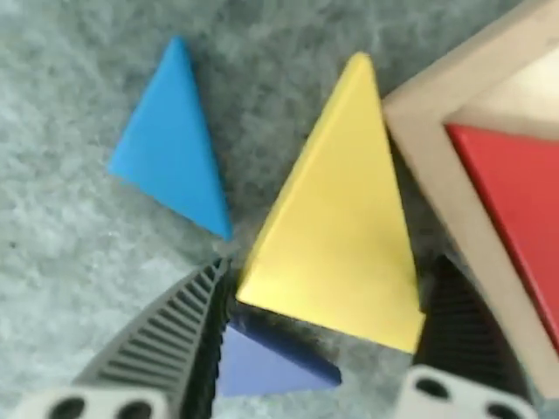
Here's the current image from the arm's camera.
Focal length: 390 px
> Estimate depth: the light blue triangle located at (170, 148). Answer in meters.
0.095
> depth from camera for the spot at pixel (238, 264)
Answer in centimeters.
12.2
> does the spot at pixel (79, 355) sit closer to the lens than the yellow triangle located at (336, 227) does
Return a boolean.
false
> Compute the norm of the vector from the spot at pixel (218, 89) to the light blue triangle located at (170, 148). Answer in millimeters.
19
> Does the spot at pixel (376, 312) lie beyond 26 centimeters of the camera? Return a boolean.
false
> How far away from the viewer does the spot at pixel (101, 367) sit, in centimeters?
8.0
